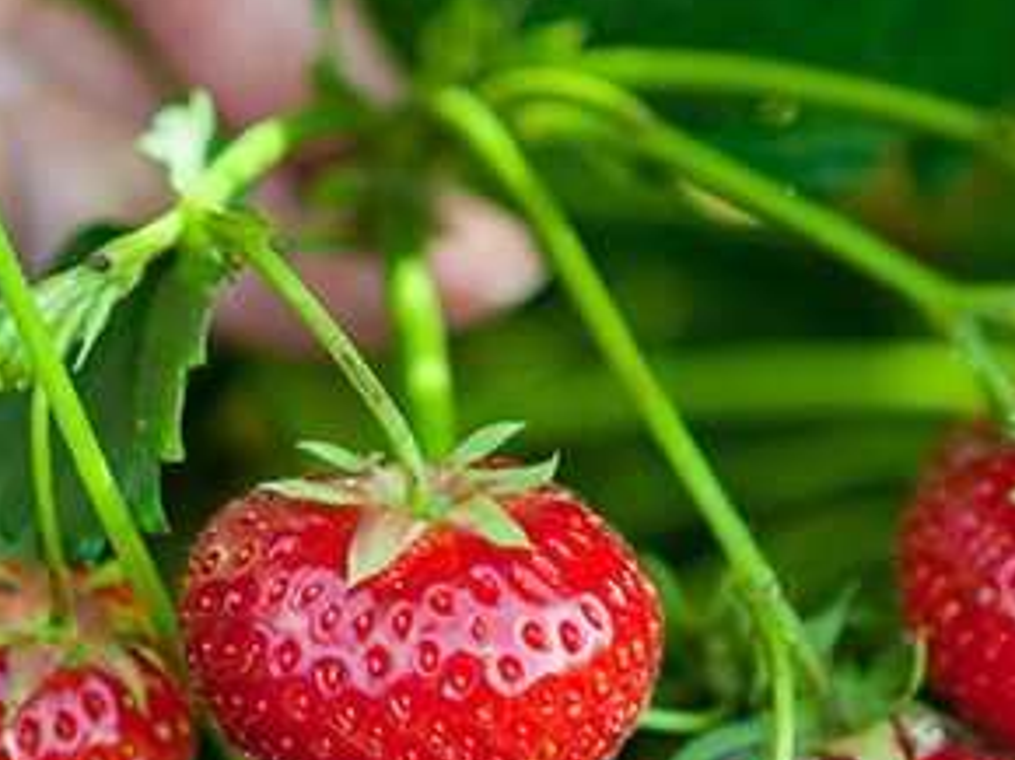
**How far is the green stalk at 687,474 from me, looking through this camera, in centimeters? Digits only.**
29.0

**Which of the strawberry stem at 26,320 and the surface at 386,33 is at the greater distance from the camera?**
surface at 386,33

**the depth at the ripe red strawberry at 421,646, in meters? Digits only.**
0.269

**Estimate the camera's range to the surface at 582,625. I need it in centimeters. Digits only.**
27.1

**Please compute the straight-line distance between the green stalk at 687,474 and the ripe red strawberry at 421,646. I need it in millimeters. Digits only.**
32

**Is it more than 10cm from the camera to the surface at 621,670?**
yep

